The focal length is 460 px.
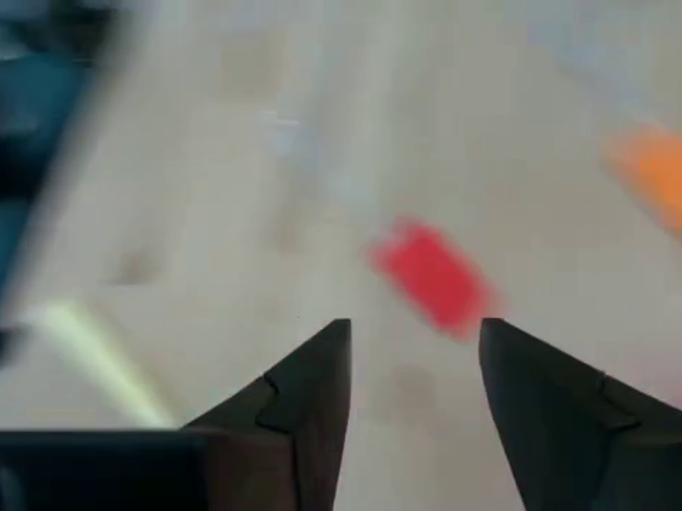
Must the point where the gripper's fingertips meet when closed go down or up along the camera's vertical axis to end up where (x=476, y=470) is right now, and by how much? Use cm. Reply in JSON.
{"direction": "down", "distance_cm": 8.0}

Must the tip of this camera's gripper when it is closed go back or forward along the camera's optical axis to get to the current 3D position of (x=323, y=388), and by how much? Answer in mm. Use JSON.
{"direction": "back", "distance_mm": 36}

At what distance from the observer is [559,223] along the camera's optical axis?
229 mm

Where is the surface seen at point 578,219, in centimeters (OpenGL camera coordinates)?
(12.2, 1.9, -22.7)

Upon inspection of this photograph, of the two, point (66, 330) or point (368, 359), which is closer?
point (368, 359)

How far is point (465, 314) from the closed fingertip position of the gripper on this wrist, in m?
0.129

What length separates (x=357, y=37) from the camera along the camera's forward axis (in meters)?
0.304

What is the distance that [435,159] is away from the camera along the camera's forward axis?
26.0 cm

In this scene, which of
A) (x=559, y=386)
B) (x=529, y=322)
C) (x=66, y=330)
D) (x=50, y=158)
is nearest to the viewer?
(x=559, y=386)

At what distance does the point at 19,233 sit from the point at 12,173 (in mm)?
53

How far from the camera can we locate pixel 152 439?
0.036 m

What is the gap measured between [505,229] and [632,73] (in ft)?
0.380

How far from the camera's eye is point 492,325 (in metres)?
0.099

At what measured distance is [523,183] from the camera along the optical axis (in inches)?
9.48

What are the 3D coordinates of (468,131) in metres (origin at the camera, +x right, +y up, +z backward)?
(0.073, 0.071, -0.260)

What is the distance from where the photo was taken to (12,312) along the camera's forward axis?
309mm

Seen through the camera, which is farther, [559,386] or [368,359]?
[368,359]

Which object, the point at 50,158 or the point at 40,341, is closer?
the point at 40,341

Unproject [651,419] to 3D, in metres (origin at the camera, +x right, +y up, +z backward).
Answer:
(0.041, -0.022, -0.057)

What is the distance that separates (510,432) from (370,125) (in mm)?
225

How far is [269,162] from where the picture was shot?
0.291 m

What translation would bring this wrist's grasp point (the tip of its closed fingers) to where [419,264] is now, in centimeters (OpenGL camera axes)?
(2.4, 1.4, -13.3)

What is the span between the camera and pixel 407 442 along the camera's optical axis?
0.218 m

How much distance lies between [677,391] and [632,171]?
4.31 inches

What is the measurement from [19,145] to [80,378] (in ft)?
0.640

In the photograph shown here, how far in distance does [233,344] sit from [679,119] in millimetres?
268

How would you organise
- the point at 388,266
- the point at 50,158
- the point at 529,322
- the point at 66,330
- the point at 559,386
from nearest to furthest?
the point at 559,386 < the point at 529,322 < the point at 388,266 < the point at 66,330 < the point at 50,158
